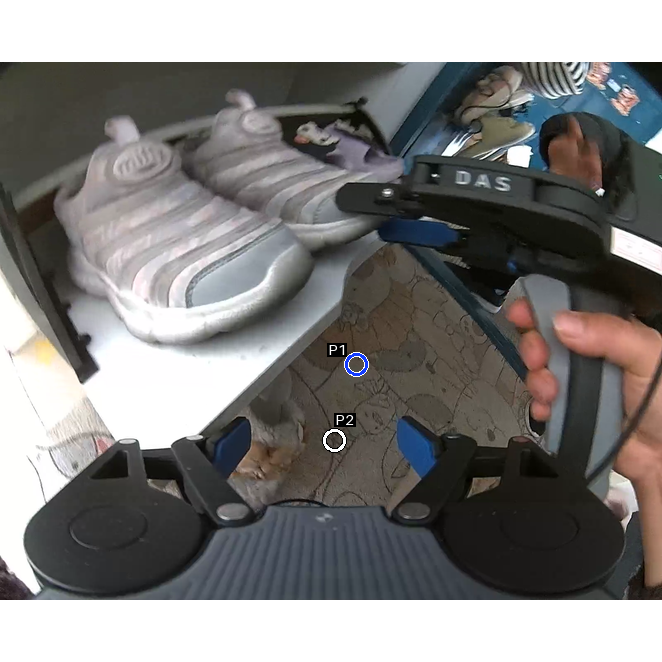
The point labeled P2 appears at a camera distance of 17.7 inches.
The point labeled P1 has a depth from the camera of 20.6 inches.
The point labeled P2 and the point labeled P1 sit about 5.5 inches from each other.
